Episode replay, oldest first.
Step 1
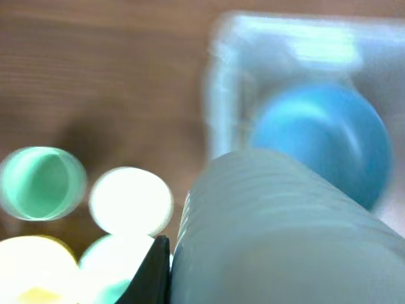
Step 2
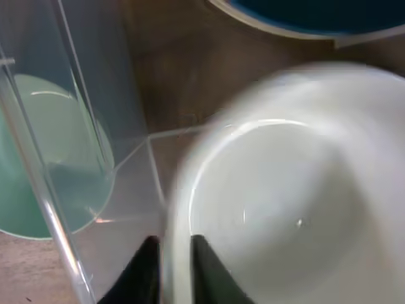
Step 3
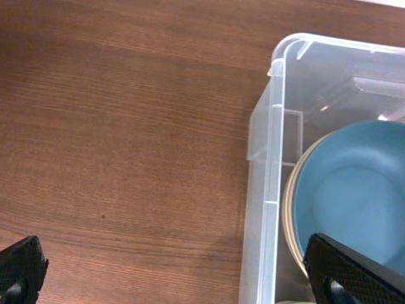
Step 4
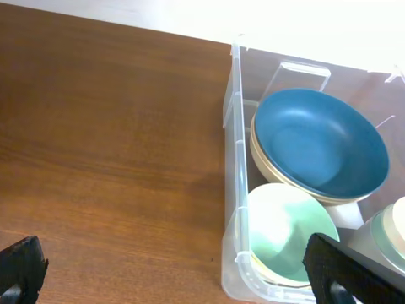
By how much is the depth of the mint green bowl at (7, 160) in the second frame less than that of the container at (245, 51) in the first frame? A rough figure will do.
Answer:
21 centimeters.
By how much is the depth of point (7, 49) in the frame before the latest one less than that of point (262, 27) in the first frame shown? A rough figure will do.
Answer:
8 centimeters.
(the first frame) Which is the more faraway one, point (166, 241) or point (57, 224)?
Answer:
Point (57, 224).
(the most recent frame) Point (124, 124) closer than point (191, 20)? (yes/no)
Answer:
Yes.
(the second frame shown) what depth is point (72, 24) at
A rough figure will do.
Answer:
19 centimeters.
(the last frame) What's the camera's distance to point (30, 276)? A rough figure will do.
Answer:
8 centimeters.
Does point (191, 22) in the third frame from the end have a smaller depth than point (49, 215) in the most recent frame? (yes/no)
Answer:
Yes.
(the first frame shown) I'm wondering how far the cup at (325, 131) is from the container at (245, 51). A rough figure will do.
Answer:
17 centimeters.
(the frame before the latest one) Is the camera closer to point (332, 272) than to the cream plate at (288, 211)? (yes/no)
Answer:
Yes.
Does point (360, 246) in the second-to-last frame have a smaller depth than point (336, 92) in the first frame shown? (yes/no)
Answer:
Yes.
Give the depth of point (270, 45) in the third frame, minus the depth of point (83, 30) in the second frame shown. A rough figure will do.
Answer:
22 centimeters.
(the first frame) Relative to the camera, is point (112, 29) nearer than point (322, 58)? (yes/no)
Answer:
Yes.
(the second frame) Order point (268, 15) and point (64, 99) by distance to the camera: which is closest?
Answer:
Point (268, 15).
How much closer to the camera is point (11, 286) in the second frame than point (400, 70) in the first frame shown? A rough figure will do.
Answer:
18 centimeters.
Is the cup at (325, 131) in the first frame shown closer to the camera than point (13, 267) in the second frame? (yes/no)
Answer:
No.
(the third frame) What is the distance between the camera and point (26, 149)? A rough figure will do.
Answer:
33 centimeters.
